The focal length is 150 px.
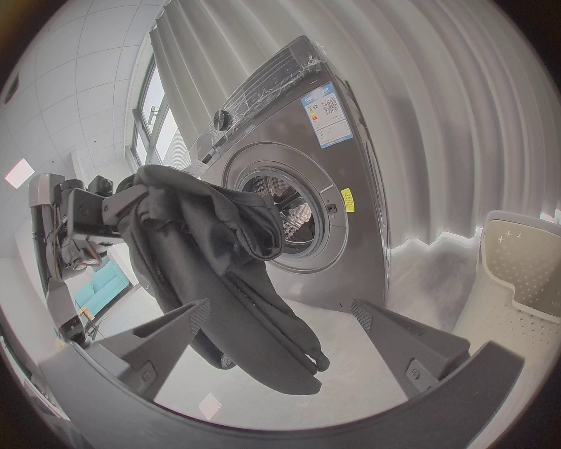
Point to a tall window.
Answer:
(154, 125)

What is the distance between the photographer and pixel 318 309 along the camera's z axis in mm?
609

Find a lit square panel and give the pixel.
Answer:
[19, 172]

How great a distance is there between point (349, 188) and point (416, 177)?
1.733 ft

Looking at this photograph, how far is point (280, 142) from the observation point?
319 mm

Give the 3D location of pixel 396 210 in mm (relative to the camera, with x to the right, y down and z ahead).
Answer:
(544, -63, 605)

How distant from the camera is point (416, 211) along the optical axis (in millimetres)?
589

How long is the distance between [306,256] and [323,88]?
440mm

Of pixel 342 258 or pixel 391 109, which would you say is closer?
pixel 342 258

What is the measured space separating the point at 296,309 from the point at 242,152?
68.7 centimetres

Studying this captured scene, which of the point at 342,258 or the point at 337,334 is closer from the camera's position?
the point at 342,258

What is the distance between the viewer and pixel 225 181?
0.509 metres

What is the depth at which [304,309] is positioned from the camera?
0.638m

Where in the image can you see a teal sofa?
[107,281]

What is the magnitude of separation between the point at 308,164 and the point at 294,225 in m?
0.478

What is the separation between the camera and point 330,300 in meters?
0.525

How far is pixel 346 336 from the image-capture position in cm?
44.7

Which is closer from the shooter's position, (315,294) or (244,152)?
(244,152)

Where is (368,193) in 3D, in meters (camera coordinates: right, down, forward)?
(0.175, -0.061, 0.274)

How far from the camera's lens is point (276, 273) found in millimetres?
637
